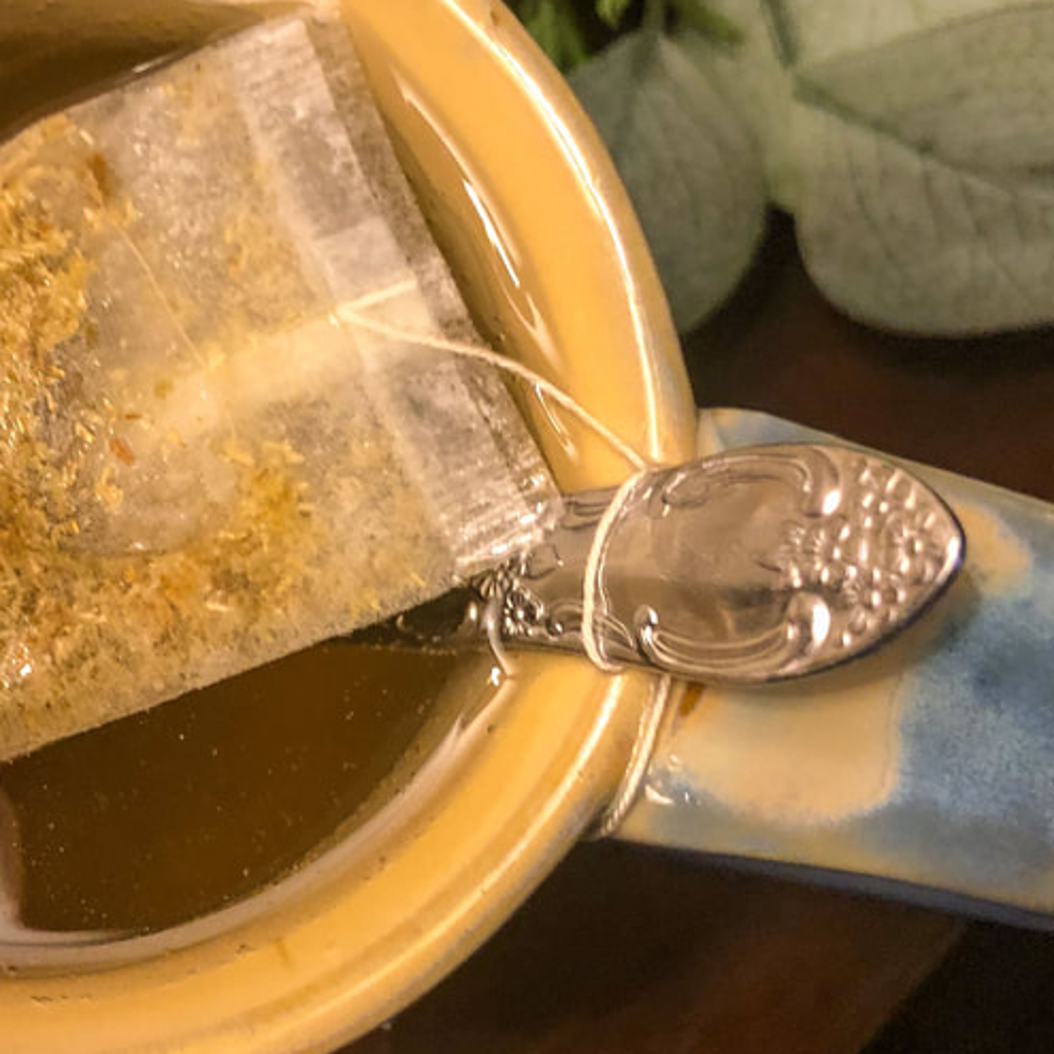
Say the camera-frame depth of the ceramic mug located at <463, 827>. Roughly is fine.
5 inches
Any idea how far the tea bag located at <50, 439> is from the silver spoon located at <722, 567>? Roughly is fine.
2 inches
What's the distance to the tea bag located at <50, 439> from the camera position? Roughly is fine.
6 inches
